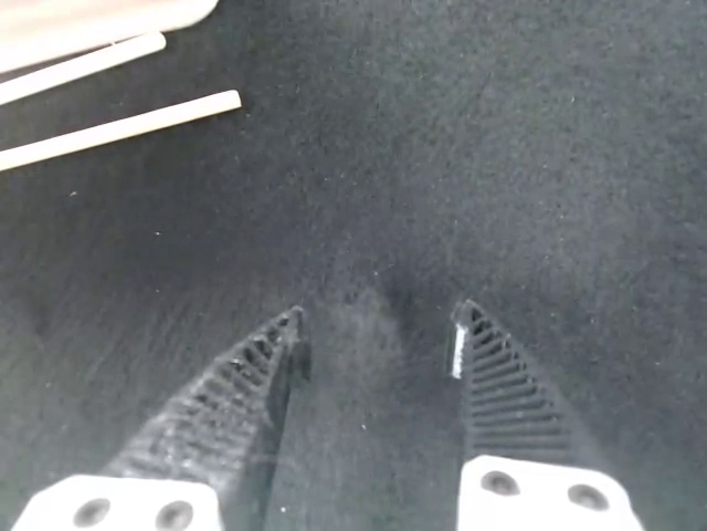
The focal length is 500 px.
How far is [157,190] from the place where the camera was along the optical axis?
0.172m

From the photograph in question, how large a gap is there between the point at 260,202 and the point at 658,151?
0.131 m

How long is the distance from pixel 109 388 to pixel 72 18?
0.416 feet

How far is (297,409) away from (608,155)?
0.129m

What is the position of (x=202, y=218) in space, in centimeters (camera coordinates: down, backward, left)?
(-1.3, -17.0, 4.9)

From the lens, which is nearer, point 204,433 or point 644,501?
point 204,433

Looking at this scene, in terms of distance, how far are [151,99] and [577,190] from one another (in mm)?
147

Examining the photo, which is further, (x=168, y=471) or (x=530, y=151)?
(x=530, y=151)

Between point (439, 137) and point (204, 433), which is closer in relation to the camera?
point (204, 433)

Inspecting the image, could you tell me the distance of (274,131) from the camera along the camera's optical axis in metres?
0.172

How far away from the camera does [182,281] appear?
0.550 ft

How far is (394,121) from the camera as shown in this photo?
6.65 inches

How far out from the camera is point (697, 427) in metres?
0.150

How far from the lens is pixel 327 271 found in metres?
0.165

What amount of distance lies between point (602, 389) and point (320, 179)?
0.110m

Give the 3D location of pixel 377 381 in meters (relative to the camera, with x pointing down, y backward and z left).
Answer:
(0.039, -0.159, -0.010)

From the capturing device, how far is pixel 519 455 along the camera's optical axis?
0.279ft

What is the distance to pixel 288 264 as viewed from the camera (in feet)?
0.544

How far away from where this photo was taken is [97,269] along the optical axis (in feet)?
0.559

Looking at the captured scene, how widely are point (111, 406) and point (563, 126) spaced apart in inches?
6.85

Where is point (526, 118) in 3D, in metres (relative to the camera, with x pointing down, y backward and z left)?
(-0.046, -0.166, -0.059)
